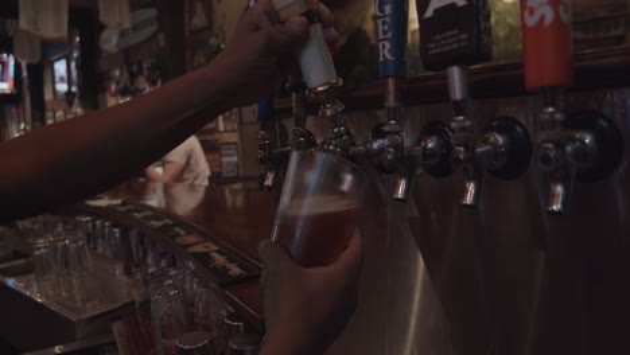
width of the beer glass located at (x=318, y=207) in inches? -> 3.3 inches
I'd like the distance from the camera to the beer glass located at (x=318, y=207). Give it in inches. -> 32.6 inches
